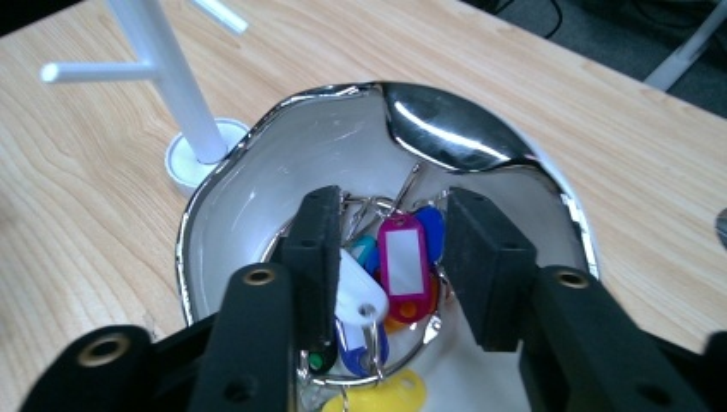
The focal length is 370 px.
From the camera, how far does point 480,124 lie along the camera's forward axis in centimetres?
10.4

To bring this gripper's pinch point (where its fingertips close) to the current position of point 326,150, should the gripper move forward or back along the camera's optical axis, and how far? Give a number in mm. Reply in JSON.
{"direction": "forward", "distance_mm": 49}

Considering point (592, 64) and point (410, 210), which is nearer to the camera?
point (410, 210)

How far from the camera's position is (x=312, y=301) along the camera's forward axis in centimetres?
7.8

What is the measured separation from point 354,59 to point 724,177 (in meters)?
0.264

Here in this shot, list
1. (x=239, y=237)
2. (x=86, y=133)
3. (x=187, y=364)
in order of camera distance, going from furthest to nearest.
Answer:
1. (x=86, y=133)
2. (x=239, y=237)
3. (x=187, y=364)

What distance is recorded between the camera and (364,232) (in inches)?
7.02

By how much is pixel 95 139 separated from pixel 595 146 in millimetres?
348

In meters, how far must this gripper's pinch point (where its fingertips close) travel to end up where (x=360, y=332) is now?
0.053

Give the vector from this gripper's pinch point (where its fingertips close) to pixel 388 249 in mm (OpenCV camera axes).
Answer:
(2, 13, 53)

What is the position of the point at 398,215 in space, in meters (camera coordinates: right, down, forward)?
(0.017, 0.005, 0.173)

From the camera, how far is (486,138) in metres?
0.101

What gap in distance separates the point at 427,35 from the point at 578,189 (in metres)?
0.177

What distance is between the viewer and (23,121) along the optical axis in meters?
0.277

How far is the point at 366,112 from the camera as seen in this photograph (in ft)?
0.460

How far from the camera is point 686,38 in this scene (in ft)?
4.309

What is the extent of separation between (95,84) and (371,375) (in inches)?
12.36

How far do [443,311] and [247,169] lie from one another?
10.2 cm

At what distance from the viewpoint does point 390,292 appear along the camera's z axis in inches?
6.20

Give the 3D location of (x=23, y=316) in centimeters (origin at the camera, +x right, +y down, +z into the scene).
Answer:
(-18.3, 6.0, 20.0)

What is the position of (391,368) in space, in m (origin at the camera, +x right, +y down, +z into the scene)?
(0.012, 0.067, 0.153)

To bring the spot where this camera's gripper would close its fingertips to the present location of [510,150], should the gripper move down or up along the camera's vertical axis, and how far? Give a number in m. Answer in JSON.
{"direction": "up", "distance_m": 0.021}

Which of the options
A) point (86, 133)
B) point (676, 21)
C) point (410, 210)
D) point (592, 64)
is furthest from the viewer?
point (676, 21)

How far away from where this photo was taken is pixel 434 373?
0.527 ft

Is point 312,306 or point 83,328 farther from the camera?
point 83,328

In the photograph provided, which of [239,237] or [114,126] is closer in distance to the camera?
[239,237]

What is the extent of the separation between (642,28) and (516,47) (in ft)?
4.821
